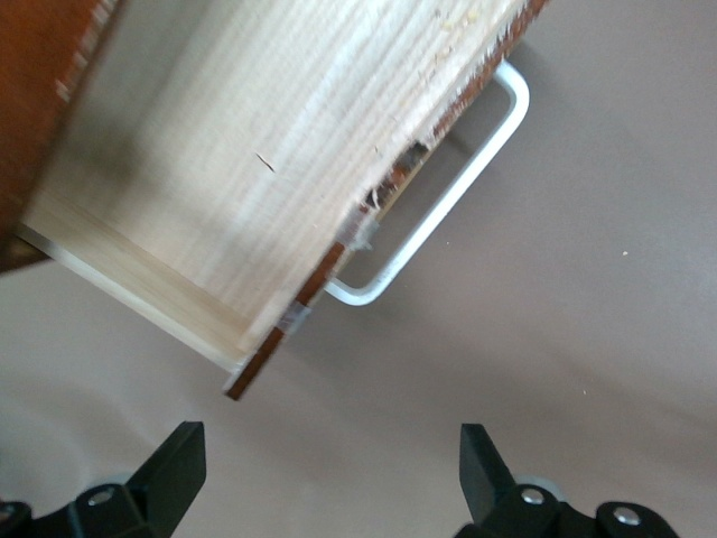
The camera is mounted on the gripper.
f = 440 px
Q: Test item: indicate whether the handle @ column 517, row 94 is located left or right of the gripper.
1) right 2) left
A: 1
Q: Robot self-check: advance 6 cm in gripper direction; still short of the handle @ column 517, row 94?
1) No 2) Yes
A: 2
